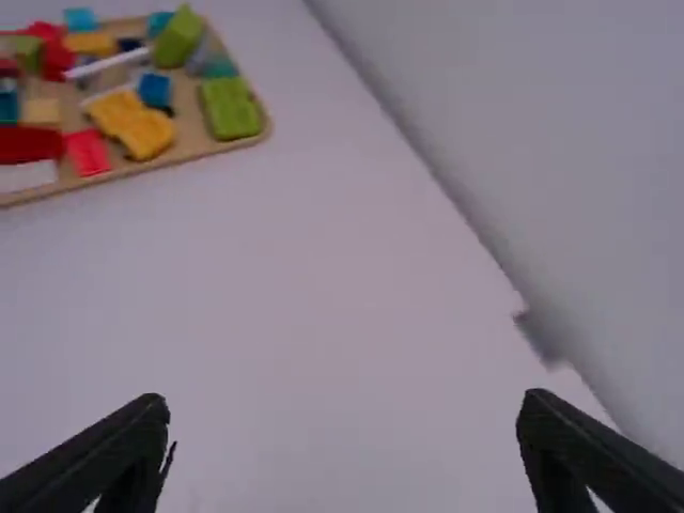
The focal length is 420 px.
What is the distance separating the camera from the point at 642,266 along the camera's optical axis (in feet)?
1.225

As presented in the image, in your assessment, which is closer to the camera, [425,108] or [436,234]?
[436,234]

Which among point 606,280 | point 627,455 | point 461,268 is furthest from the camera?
point 461,268

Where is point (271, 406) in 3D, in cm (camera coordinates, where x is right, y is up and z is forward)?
(-6.2, -12.6, 36.4)

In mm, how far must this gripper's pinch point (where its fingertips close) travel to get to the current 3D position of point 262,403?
292

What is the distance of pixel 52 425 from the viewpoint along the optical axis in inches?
12.82

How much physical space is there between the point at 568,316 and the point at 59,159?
574 millimetres

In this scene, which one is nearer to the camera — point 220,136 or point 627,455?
point 627,455

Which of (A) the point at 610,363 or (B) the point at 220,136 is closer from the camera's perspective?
(A) the point at 610,363

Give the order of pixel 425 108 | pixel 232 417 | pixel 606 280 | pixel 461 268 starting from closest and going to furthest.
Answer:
pixel 232 417 < pixel 606 280 < pixel 461 268 < pixel 425 108

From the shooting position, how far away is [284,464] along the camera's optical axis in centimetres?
34.3

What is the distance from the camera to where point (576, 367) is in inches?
17.57

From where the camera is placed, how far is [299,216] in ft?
1.552

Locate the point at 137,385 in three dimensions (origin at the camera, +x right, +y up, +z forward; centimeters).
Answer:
(-17.4, -10.5, 35.2)

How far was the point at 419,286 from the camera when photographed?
1.497 feet

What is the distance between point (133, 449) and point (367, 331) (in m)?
0.345

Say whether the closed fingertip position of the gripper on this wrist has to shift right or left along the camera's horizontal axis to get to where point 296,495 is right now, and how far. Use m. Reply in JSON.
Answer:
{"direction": "left", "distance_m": 0.038}

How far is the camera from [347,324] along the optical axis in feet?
1.369

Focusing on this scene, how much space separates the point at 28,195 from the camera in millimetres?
411

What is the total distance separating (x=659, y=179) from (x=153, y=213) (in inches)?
18.52

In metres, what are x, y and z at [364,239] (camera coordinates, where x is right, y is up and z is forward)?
(0.024, 0.024, 0.474)

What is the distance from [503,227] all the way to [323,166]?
0.231 metres

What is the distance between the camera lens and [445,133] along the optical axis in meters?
0.539

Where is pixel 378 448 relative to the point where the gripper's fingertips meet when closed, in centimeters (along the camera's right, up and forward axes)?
(3.0, -12.7, 26.8)

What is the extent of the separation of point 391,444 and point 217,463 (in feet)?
0.482

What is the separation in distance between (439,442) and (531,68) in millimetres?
367

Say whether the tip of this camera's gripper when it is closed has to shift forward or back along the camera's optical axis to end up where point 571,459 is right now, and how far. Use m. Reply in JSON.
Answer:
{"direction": "back", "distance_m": 0.021}
